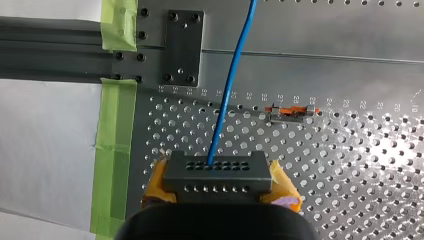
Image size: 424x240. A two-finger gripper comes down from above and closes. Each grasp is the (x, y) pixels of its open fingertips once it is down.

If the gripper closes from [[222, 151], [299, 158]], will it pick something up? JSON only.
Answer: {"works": false, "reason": "misses"}

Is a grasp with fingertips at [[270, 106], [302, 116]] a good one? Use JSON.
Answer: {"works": false, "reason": "too_narrow"}

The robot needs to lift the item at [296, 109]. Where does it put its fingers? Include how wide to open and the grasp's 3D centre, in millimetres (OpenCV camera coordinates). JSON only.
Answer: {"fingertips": [[285, 128], [286, 95]], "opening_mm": 28, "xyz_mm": [62, -14, 255]}

